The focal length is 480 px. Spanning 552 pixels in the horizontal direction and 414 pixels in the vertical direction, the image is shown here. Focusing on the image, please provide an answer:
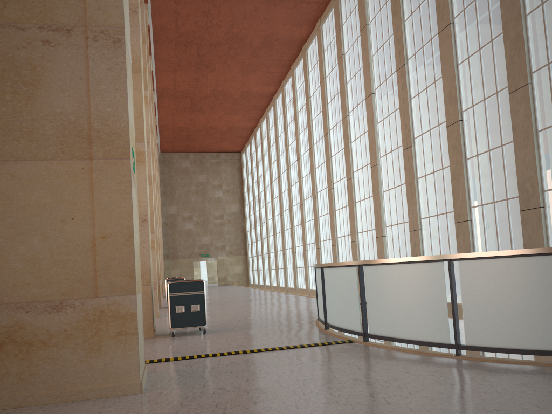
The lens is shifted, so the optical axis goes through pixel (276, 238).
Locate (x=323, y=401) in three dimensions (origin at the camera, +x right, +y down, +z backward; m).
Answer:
(0.60, 2.06, -6.03)

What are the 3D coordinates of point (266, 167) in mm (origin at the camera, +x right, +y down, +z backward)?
(-1020, -7194, -48774)

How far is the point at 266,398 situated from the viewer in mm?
6331

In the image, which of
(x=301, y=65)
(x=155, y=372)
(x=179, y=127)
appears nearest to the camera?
(x=155, y=372)

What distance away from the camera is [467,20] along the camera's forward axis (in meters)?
16.1

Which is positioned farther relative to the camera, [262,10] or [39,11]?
[262,10]

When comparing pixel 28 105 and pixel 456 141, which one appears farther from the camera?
pixel 456 141

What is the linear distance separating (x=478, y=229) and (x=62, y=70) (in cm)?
1359

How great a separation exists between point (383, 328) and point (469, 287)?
219 cm

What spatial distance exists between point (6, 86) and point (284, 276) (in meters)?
36.2

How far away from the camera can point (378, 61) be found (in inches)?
893

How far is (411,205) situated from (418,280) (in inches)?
467

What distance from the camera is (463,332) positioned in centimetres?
1716

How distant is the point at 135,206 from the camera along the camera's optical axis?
25.6ft

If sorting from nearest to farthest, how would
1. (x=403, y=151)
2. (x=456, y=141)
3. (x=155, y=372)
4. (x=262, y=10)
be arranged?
(x=155, y=372), (x=456, y=141), (x=403, y=151), (x=262, y=10)

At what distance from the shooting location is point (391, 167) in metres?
22.0

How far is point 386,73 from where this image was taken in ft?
72.2

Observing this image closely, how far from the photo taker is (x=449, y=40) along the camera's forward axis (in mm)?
16929

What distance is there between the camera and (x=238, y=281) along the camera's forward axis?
2426 inches

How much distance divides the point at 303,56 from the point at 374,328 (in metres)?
28.3

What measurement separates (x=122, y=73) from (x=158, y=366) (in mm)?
5260

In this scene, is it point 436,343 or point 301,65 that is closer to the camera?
point 436,343

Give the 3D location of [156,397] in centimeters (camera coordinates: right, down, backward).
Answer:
(-170, 226, -678)
